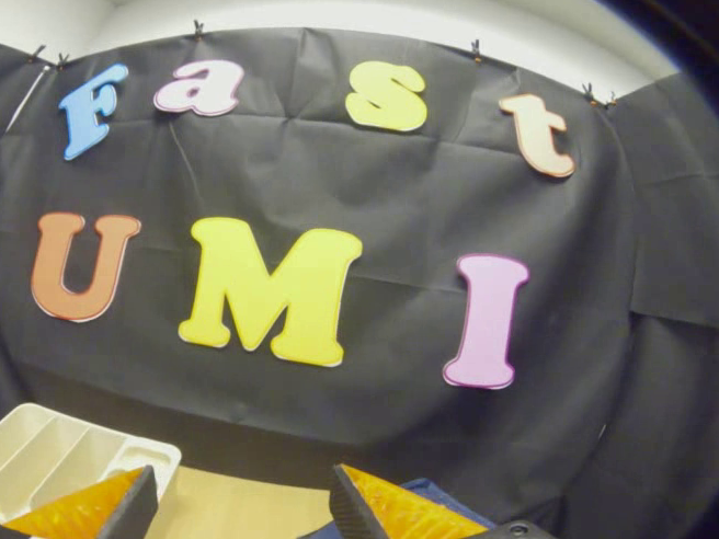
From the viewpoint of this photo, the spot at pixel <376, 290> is 75.6 cm away.
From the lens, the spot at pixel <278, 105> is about 82.0 cm away.
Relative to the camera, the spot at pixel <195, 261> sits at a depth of 75.1 cm.
